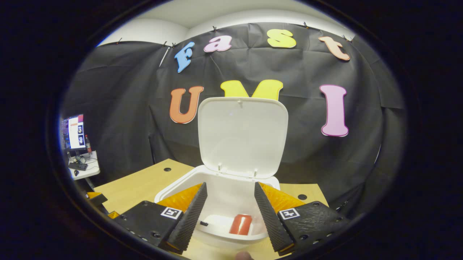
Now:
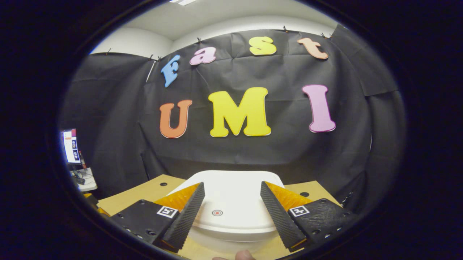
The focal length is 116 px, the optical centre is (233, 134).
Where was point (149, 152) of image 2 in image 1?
[157, 136]
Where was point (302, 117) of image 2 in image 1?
[315, 117]
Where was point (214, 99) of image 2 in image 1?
[226, 88]
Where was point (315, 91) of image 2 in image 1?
[333, 92]
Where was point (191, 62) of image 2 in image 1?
[205, 49]
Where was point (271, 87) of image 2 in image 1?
[287, 81]
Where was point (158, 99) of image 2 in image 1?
[170, 83]
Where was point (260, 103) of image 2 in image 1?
[274, 97]
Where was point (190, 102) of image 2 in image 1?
[202, 88]
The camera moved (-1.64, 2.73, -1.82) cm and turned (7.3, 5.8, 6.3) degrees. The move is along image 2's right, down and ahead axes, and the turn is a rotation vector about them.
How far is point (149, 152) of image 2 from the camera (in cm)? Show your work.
Same point in image 1: (157, 136)
Lens distortion: too large to triangulate
Depth by eye ≈ 82.8 cm
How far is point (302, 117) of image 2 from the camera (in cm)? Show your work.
Same point in image 1: (315, 117)
Lens distortion: too large to triangulate
Depth by eye ≈ 53.6 cm
